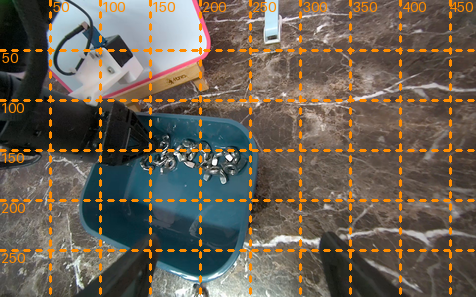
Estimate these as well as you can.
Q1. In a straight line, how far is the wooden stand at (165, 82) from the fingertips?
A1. 10.5 in.

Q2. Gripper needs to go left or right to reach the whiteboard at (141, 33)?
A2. Left.

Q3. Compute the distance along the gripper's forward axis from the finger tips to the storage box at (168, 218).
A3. 4.8 in.

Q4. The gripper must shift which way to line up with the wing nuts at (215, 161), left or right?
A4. Left.

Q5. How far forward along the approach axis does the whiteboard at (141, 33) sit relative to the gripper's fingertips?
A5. 9.0 in.

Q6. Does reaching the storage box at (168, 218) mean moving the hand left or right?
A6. Left.

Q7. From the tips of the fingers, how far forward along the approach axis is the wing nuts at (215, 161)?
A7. 6.3 in.

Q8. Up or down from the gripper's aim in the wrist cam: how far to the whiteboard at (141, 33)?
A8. Up: 4.8 in.

